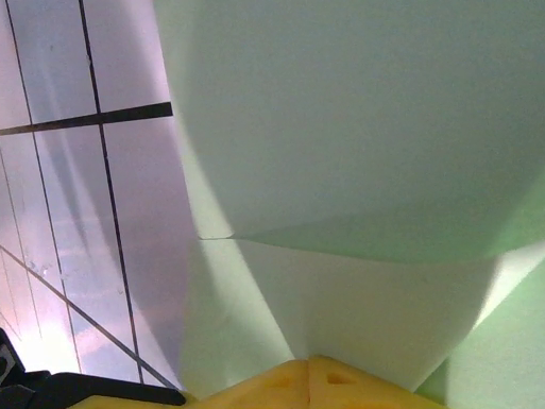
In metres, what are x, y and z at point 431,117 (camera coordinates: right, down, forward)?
(0.023, -0.013, 0.061)

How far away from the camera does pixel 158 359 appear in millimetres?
163

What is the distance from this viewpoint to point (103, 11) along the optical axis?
14.2 centimetres

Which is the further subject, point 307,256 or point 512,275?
point 307,256

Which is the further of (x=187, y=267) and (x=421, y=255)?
(x=187, y=267)

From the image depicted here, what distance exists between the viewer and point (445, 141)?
6.0cm

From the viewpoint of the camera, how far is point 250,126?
0.090 metres

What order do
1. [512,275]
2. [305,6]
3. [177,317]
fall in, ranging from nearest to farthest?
1. [512,275]
2. [305,6]
3. [177,317]

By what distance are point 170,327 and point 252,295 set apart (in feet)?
0.210

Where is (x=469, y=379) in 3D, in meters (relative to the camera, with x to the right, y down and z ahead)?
(0.031, 0.027, 0.062)

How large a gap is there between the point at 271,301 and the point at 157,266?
67mm

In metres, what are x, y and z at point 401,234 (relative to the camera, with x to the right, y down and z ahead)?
(0.021, 0.005, 0.067)

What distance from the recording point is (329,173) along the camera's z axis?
7.6 cm

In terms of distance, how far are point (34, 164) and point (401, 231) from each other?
0.785 ft

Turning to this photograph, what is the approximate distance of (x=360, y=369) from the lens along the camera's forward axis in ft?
0.255

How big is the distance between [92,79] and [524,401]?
0.163 metres

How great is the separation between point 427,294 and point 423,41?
0.038m

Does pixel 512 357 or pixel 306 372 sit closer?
pixel 512 357

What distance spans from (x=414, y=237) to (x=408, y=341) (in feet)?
0.060

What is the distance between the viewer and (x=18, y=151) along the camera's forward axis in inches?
10.72

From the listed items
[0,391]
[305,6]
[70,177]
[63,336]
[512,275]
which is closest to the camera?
[512,275]

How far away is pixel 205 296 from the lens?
112 mm

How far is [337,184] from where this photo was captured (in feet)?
0.247
